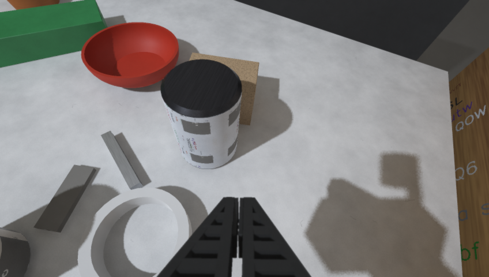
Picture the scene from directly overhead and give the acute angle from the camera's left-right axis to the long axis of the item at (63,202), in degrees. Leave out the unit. 82
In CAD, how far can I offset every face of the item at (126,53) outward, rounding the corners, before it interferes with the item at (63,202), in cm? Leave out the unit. 11.6
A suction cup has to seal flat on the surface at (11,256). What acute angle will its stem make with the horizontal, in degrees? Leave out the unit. 0
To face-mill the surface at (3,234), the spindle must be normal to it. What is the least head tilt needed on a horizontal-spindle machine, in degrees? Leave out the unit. 1
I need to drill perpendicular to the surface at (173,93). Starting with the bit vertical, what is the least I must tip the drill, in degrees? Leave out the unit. 0
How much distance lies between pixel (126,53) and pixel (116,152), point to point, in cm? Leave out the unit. 19.9
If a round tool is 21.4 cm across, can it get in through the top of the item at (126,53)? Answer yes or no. No
